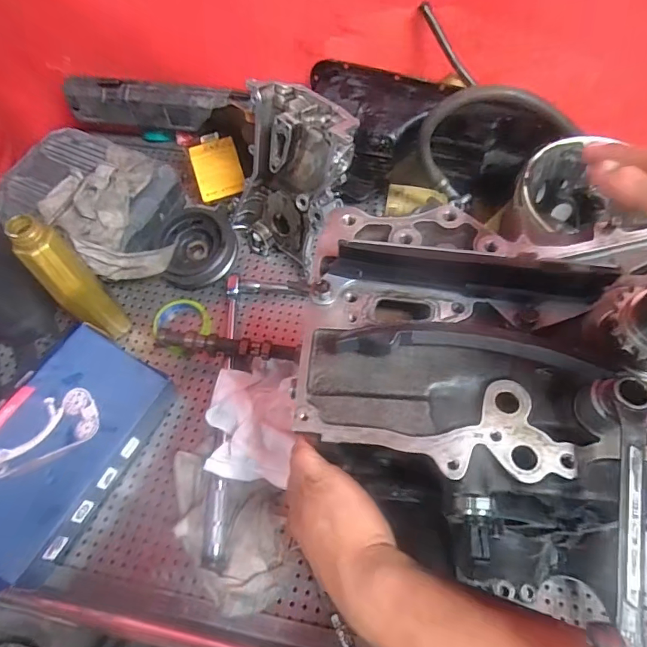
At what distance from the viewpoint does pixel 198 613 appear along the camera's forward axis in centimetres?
54.5

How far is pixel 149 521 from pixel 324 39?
0.793 metres

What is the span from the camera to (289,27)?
2.455 feet

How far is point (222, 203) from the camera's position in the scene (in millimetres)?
831

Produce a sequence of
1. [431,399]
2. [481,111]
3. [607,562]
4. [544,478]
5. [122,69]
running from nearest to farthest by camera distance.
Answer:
1. [544,478]
2. [431,399]
3. [607,562]
4. [481,111]
5. [122,69]

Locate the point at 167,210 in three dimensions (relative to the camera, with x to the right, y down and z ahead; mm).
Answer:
(-275, -200, 786)

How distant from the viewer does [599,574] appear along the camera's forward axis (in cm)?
55.9

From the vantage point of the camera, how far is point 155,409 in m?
0.680

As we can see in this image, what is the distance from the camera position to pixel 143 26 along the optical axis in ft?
2.658

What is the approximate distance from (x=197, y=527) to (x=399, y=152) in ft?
2.126

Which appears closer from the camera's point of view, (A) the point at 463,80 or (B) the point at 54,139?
(A) the point at 463,80

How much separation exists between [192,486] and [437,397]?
468 mm

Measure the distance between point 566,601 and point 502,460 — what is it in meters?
0.455

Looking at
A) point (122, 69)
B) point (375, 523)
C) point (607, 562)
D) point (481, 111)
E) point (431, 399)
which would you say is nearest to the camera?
point (431, 399)

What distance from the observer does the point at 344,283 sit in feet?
1.004

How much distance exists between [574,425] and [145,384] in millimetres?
561

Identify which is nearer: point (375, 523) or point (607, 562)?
point (375, 523)

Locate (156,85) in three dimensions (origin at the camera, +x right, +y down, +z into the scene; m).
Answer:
(-0.313, -0.447, 0.839)

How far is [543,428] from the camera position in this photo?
0.260m

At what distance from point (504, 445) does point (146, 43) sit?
937 millimetres

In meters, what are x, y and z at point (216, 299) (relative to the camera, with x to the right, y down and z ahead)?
(-0.186, -0.041, 0.777)

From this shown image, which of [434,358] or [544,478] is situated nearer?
[544,478]

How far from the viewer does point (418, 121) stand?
26.78 inches
